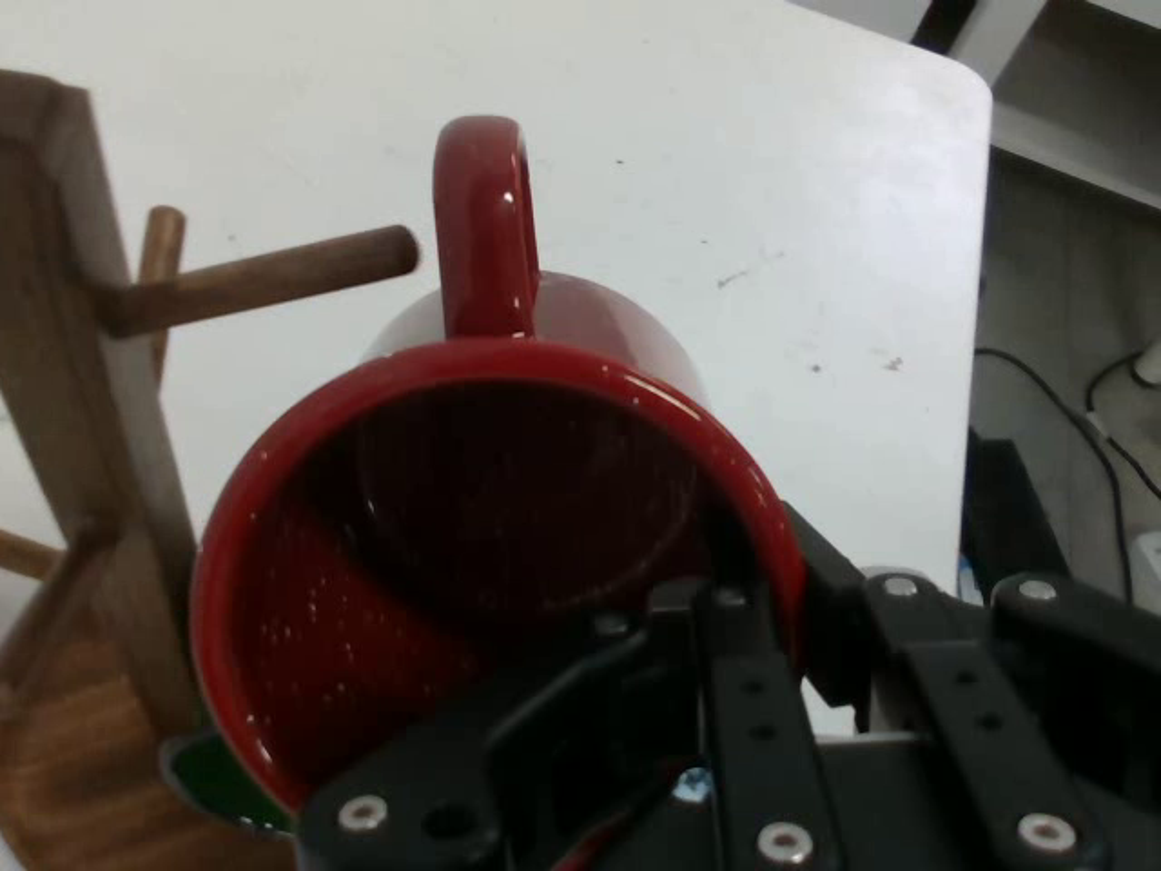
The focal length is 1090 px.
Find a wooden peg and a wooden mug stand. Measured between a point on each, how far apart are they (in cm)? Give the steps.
Wooden peg: at (349, 262), depth ~ 19.5 cm
Wooden mug stand: at (98, 685), depth ~ 39.0 cm
Offset in the image plane ~ 17.5 cm
Depth offset = 39.0 - 19.5 = 19.5 cm
Straight-line distance = sqrt(offset in the image plane**2 + depth offset**2) = sqrt(17.5**2 + 19.5**2) = 26.2 cm
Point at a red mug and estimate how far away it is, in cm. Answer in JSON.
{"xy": [497, 481], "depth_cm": 22.1}
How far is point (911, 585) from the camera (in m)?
0.152
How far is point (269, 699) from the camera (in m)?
0.176
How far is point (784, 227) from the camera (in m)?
0.636
